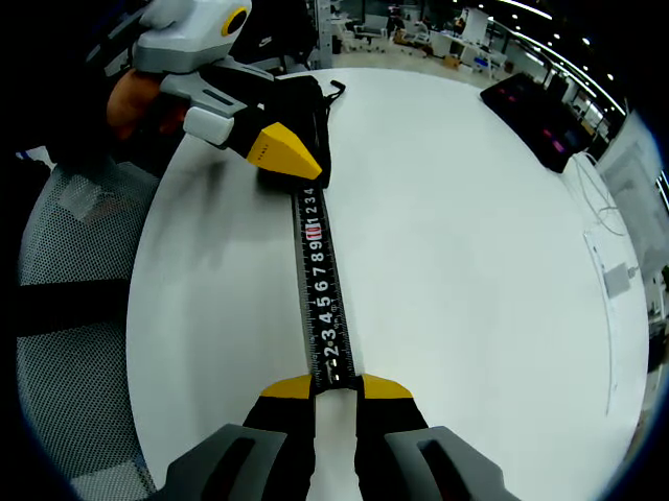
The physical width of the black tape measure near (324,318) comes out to 0.023 m.
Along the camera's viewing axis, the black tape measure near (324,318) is 0.118 m out.
